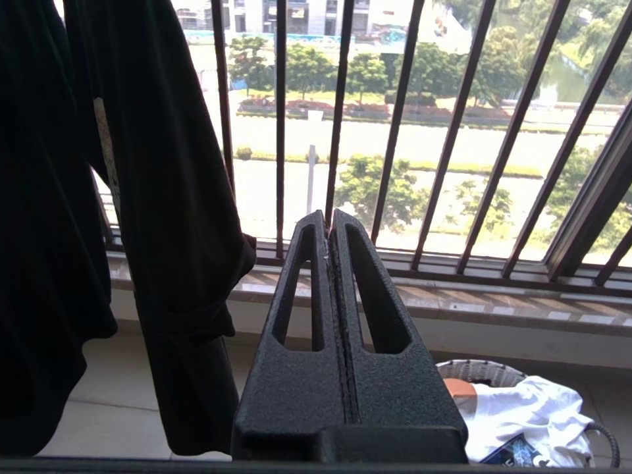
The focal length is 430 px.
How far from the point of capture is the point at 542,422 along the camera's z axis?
879mm

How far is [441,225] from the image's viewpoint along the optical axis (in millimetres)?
1179

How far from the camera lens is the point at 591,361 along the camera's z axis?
4.259 feet

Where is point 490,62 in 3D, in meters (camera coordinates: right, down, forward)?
(0.353, -0.357, 0.907)

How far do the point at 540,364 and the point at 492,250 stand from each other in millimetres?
419

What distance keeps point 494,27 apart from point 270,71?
458 mm

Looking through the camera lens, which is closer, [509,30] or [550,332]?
[509,30]

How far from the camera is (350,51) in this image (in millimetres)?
914

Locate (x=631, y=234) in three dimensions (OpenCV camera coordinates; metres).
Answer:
(0.775, -0.005, 1.109)

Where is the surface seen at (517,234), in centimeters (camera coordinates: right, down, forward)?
(53.3, -0.8, 118.5)

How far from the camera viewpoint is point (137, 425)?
3.742 feet

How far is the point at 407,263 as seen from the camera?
122.8 cm

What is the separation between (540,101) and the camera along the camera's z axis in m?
0.954

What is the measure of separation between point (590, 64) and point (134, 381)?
4.544ft

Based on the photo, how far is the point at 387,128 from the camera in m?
1.017

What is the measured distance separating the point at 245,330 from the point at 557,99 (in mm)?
999

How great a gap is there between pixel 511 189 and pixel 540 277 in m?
0.289

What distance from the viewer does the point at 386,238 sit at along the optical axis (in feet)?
4.034

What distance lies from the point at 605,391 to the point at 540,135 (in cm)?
81.4
